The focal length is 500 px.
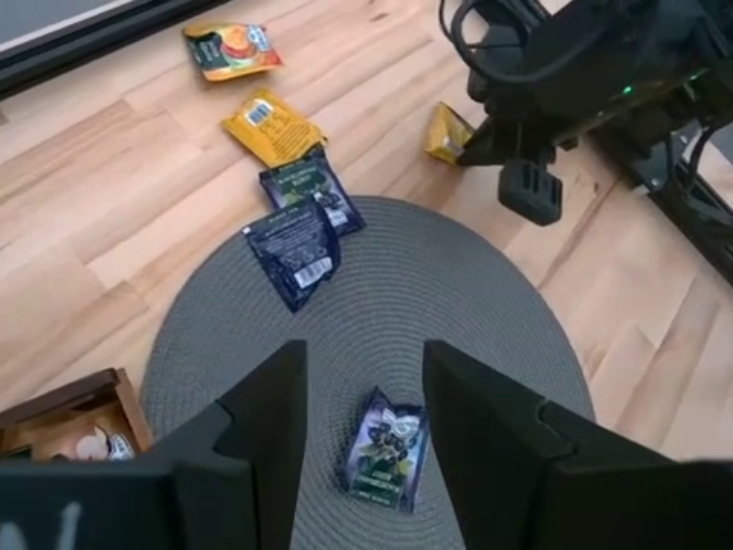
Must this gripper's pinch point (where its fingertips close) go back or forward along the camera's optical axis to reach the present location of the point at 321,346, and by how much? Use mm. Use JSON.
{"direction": "forward", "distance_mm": 257}

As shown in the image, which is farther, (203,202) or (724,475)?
(203,202)

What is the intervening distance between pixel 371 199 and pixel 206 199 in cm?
14.1

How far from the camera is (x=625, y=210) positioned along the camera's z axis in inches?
22.82

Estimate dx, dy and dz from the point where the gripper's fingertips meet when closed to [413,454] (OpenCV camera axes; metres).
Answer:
(0.032, 0.110, 0.250)

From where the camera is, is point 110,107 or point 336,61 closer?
point 110,107

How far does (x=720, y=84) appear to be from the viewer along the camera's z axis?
488 millimetres

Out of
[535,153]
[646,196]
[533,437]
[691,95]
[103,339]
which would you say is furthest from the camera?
[646,196]

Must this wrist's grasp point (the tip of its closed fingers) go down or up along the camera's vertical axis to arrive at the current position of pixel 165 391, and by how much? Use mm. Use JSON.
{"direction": "down", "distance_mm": 56}

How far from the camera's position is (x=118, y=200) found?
13.36 inches

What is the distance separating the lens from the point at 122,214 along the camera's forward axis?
0.337m

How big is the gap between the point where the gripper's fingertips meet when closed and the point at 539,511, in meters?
0.052

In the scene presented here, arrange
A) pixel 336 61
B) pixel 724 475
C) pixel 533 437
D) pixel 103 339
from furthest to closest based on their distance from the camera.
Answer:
pixel 336 61
pixel 103 339
pixel 533 437
pixel 724 475

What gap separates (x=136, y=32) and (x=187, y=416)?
309 mm

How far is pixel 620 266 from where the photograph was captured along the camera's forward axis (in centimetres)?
54.3

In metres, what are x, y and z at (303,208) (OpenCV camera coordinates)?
(-0.050, -0.051, 0.381)

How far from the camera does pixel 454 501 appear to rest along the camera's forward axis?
0.091 m

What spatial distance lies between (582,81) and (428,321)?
20.3cm

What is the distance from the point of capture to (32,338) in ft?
0.943

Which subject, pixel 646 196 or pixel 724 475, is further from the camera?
pixel 646 196

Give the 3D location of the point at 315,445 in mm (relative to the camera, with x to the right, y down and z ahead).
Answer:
(-36, 118, 339)

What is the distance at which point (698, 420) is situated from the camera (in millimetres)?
511

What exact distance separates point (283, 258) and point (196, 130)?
12.9cm

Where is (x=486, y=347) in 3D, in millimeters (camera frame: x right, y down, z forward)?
(100, 62, 430)

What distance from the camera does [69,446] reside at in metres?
0.227

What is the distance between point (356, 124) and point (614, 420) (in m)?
0.357

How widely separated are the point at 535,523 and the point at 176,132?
38.5 cm
